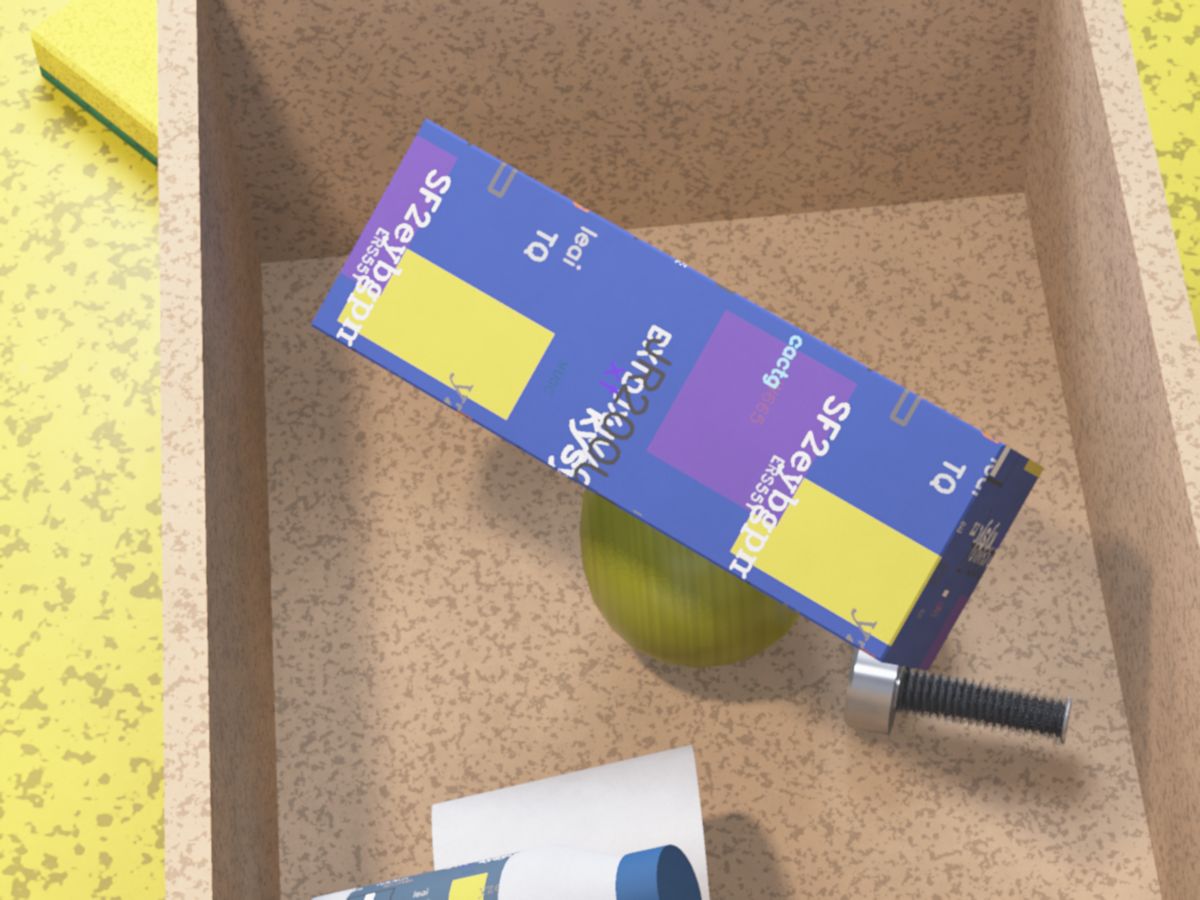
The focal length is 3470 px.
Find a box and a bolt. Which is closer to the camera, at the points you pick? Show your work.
Box: pixel (677, 400), depth ~ 100.6 cm
Bolt: pixel (944, 698), depth ~ 110.8 cm
Depths: 100.6 < 110.8
Answer: box
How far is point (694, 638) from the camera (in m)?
1.093
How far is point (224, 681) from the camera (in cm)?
99.3
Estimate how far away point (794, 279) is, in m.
1.232
